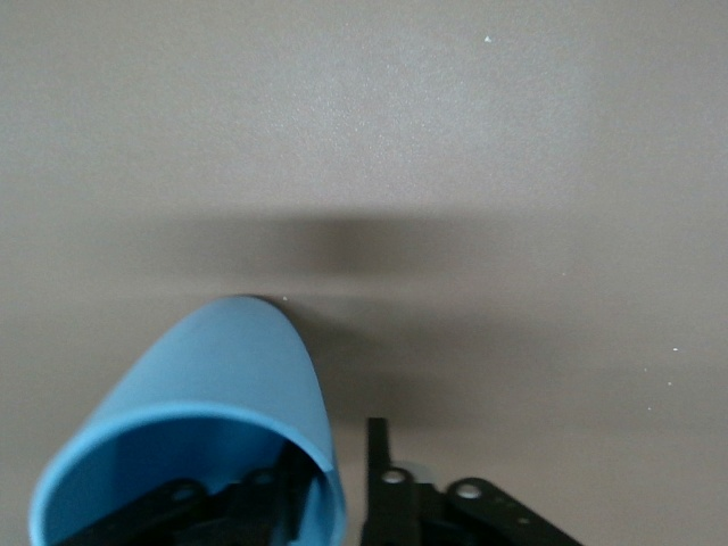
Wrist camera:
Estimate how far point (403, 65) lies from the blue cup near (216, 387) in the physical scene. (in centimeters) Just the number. 15
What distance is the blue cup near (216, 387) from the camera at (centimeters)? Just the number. 11
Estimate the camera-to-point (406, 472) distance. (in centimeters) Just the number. 12
